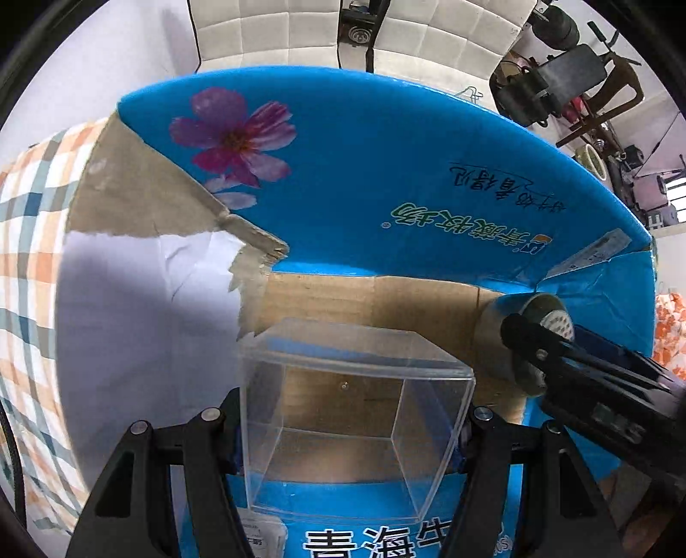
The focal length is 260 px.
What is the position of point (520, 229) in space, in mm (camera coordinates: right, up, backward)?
(94, 33, -115)

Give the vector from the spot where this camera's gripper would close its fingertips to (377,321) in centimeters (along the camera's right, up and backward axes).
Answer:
(2.1, 1.6, -3.5)

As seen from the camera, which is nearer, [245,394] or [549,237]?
[245,394]

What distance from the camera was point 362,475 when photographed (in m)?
0.157

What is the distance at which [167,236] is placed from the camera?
94mm

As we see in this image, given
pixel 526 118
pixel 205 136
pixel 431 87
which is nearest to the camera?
pixel 205 136

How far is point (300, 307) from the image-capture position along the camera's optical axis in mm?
158

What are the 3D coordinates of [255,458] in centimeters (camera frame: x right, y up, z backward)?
(-3.3, -6.1, -7.9)

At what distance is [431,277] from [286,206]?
107 millimetres

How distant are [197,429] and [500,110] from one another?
5.499ft

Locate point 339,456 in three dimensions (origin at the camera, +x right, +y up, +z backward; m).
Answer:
(-0.003, -0.114, -0.157)

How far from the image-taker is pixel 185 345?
114 millimetres

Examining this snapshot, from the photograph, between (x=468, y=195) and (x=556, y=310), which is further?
(x=556, y=310)

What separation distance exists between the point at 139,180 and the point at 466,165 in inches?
4.84

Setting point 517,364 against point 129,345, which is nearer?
point 129,345

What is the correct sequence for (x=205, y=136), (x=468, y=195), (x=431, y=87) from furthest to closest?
(x=431, y=87)
(x=468, y=195)
(x=205, y=136)

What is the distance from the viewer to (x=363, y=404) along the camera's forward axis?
0.162m

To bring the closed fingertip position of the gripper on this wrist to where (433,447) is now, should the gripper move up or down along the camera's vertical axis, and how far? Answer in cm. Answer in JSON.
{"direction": "down", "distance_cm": 2.4}

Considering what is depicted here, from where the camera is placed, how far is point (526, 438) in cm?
6.2

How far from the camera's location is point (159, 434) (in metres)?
0.063

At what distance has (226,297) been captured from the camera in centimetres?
13.2

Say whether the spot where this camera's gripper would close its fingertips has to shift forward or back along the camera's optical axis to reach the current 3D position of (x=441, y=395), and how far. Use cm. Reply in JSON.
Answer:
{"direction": "back", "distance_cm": 4.3}

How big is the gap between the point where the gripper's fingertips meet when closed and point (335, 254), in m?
0.059

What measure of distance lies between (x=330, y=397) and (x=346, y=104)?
157mm

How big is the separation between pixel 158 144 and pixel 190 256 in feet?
0.185

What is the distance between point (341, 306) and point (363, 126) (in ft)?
0.360

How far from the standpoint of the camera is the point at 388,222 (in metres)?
0.121
